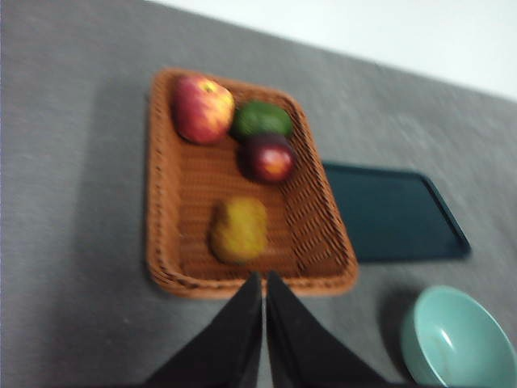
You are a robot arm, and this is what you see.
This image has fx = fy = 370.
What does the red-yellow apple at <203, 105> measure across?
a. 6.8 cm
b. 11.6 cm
a
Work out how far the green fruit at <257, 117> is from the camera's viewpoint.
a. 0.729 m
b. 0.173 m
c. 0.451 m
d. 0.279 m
c
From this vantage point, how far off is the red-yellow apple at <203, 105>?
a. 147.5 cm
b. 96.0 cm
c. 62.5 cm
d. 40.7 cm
d
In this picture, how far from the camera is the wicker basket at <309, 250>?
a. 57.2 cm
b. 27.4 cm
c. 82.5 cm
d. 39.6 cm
d
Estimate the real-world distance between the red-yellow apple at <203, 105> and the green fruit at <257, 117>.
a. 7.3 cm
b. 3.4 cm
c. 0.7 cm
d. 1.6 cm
a
